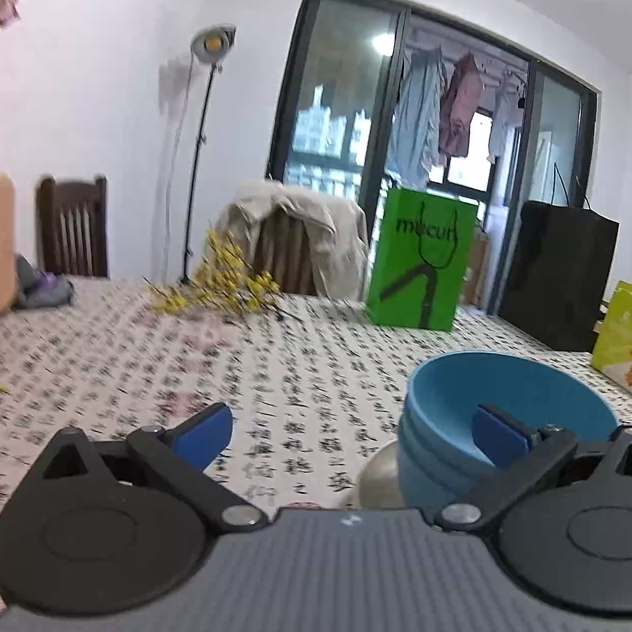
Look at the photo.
Q1. Hit the green paper bag located at 427,233 sideways toward the farthest side edge of the frame. Which way is that, left or right?
A1. left

Q2. Would the test x > width / 2 evaluate to true for the green paper bag located at 427,233?
A2. yes

